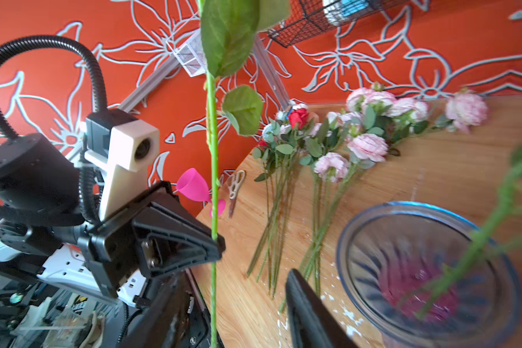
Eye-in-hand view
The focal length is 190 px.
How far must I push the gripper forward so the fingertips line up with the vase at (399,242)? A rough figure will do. 7 cm
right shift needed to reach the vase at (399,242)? yes
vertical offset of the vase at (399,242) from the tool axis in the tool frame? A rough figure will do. down: 5 cm
